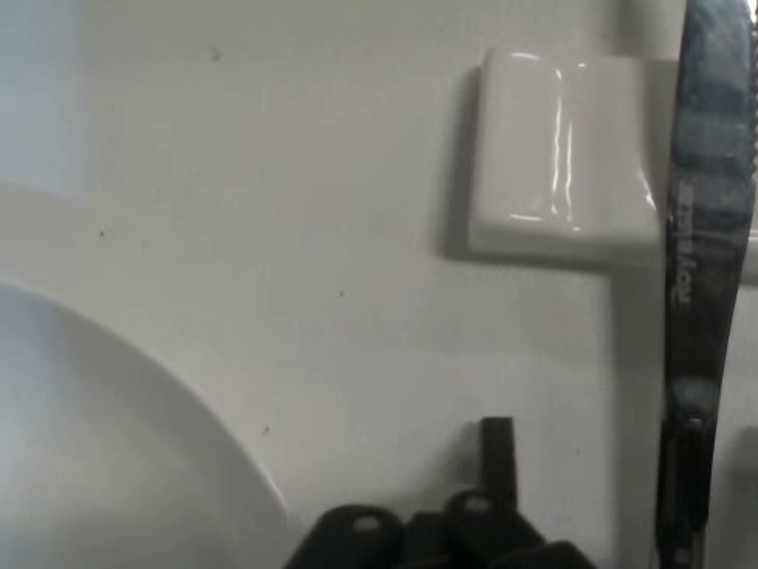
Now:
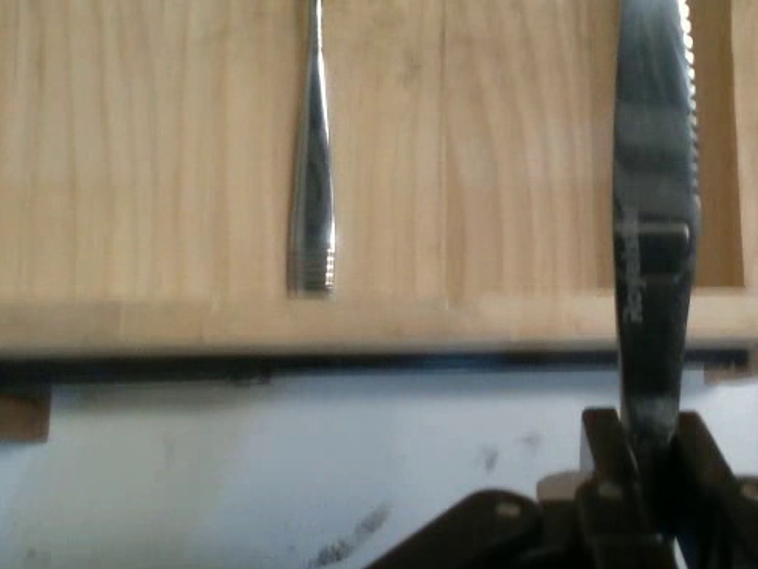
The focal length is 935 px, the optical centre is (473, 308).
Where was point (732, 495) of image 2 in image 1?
on the gripper
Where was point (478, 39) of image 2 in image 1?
out of view
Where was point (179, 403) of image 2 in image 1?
out of view
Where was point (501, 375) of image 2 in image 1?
out of view
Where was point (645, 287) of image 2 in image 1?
moved
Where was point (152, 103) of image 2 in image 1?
out of view
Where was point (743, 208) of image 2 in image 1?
out of view
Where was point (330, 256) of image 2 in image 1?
out of view
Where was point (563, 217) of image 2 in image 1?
out of view
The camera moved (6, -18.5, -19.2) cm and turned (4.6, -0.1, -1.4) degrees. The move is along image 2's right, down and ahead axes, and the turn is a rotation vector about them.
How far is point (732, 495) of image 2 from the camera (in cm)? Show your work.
In image 1: it moves with the camera, so can't triangulate
Estimated depth: about 14.0 cm
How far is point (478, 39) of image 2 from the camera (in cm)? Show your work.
In image 1: out of view, so can't triangulate
Estimated depth: about 43.2 cm
